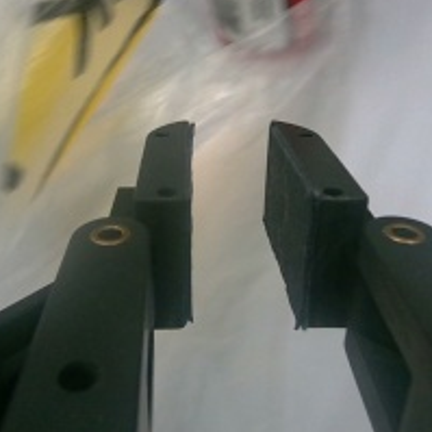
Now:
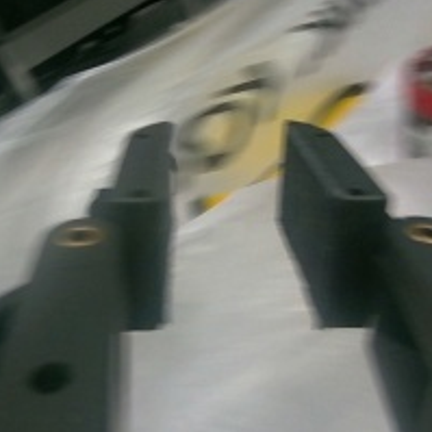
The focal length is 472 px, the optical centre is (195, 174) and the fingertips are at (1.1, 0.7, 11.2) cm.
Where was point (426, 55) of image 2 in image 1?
out of view
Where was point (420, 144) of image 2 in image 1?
[229, 4]
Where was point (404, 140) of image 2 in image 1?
[212, 3]
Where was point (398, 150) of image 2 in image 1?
[214, 29]
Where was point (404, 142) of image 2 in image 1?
[213, 6]
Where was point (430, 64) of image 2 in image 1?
out of view
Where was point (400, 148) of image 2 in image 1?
[214, 23]
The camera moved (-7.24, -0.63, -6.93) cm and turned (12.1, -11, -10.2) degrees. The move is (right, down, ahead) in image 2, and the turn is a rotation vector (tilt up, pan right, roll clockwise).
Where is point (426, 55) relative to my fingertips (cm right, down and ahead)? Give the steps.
Same point in image 1: out of view, so can't triangulate
Depth by eye: about 30.0 cm
Right of the camera: about 14.8 cm
Down from the camera: about -7.7 cm
Offset = (right, down, depth) - fingertips = (14.8, -7.7, 30.0) - (1.1, 0.7, 11.2) = (13.7, -8.4, 18.8) cm
Would closing now pinch that exact spot? no
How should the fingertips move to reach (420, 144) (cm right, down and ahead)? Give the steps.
Same point in image 1: (229, 4)
Lens distortion: small
With the camera's turn undone = (229, 4) rotated by (-12.1, 11, 10.2) degrees = (339, 122)
Disparity in x = 339 - 420 = -81 px
Pixels from centre = 339 - 195 = 144 px
Depth = (focal length * move right - pixels from centre * move ahead) / disparity = (472 * (-7.24) - 144 * (-6.93)) / (-81) = (-3417.28 - (-997.92)) / (-81) = -2419.36 / (-81) = 29.9 cm
Right of the camera = (x - centre x) * depth / focal length = (420 - 195) * 29.9 / 472 = 14.3 cm
Down from the camera = (y - centre y) * depth / focal length = (144 - 174) * 29.9 / 472 = -1.9 cm
Offset = (right, down, depth) - fingertips = (14.3, -1.9, 29.9) - (1.1, 0.7, 11.2) = (13.2, -2.6, 18.7) cm
Would closing now pinch that exact spot? no
